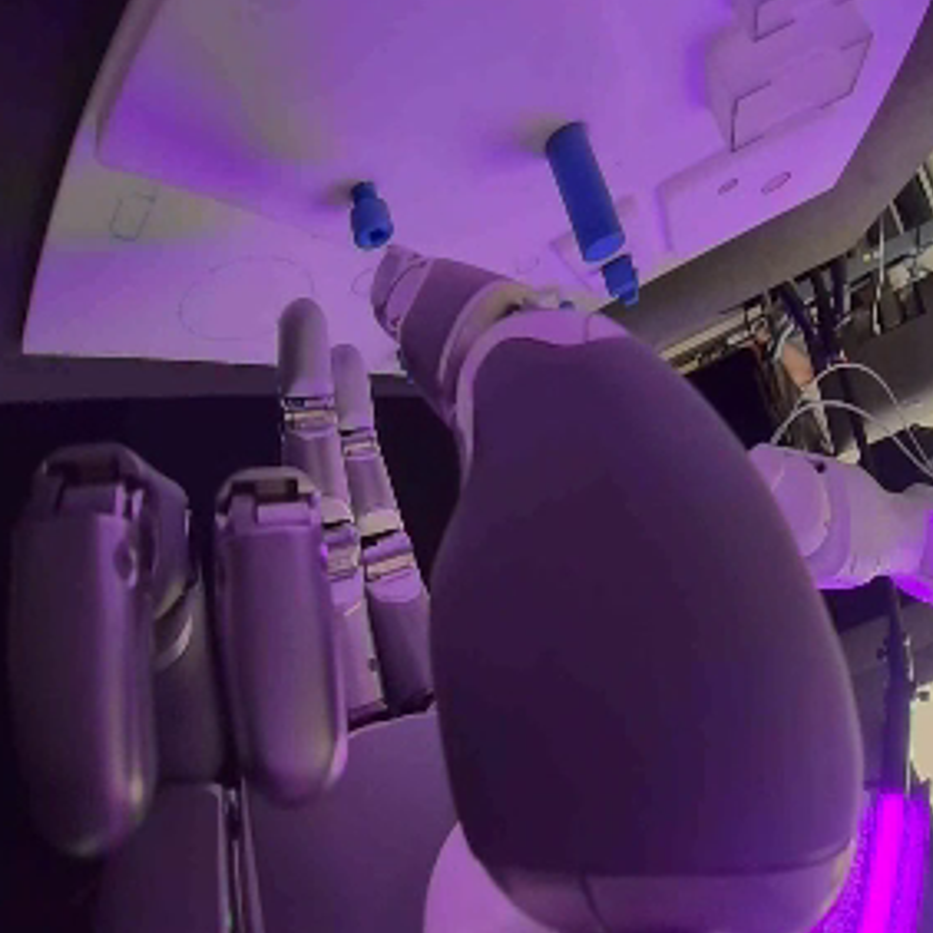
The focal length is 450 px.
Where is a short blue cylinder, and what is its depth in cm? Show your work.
Location: (577, 170)
Endpoints: (563, 130), (606, 255)
Apparent span = sqrt((606 - 563)**2 + (255 - 130)**2) = 132 px
Actual span ~ 4.3 cm
Depth = focal length * actual span / apparent span = 450 * 4.3 / 132 = 14.7 cm
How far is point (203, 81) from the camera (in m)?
0.087
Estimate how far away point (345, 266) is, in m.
0.193
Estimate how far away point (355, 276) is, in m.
0.204
